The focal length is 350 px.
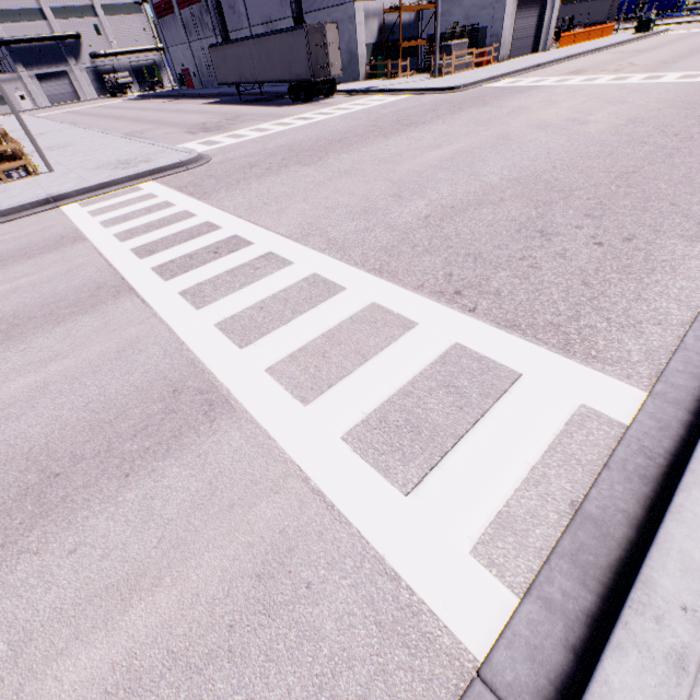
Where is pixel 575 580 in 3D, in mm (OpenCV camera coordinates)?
(1463, 1492, 2268)

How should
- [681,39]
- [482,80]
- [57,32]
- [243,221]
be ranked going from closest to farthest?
1. [243,221]
2. [482,80]
3. [681,39]
4. [57,32]

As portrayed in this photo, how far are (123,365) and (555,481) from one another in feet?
16.4

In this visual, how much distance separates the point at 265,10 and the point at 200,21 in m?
14.5

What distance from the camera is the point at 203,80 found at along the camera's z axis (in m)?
48.1

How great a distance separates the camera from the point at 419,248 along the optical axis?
614cm

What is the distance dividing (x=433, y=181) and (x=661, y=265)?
17.9 feet

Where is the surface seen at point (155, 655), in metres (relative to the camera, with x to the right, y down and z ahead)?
(-1.26, 1.98, 2.27)

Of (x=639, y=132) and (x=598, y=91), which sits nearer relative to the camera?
(x=639, y=132)

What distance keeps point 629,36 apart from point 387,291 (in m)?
51.1

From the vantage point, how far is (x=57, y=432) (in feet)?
12.5

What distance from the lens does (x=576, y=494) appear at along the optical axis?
273cm

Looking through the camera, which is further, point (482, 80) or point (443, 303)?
point (482, 80)

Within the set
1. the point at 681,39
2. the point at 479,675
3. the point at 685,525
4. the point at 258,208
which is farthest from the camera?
the point at 681,39

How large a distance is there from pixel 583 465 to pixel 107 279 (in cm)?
780

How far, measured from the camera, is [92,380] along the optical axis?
4.42 meters

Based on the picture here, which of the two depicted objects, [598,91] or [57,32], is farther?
[57,32]

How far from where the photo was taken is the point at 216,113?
26047mm

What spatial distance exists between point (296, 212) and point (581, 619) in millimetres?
8193

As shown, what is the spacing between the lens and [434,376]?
3.83 metres

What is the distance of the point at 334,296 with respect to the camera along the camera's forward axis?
5.27 meters

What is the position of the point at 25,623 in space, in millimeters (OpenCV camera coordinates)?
(-2300, 1943, 2482)

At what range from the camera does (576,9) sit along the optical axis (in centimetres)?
5425
